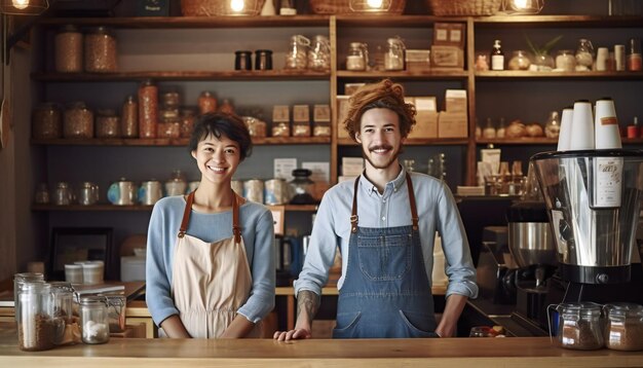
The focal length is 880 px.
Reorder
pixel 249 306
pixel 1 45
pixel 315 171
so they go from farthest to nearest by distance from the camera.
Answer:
pixel 315 171, pixel 1 45, pixel 249 306

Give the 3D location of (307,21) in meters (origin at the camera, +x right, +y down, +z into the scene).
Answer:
(-0.08, -0.97, 5.27)

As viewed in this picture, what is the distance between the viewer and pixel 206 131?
2.73 metres

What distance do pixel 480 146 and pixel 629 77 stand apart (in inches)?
39.0

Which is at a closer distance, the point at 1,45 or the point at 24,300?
the point at 24,300

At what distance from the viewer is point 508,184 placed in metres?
5.18

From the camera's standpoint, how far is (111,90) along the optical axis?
5578 millimetres

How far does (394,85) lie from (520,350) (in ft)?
3.11

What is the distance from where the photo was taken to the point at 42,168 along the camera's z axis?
5508mm

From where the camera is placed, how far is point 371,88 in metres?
2.72

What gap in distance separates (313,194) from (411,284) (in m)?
2.71

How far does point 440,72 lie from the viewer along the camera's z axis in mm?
5242

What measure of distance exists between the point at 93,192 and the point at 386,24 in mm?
2057

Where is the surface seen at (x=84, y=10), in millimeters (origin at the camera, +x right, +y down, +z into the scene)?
(-1418, -1036, 5281)

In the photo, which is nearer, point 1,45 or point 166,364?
point 166,364

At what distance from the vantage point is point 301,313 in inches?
101

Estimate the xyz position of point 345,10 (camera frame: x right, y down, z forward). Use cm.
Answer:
(14, -102, 522)

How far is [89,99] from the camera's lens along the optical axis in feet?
18.3

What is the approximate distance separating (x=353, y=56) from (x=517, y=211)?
1.96 m

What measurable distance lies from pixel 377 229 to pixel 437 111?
113 inches

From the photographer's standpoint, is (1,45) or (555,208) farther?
(1,45)

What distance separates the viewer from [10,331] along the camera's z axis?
8.08 ft

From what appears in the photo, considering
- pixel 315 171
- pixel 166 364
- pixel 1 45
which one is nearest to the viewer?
pixel 166 364
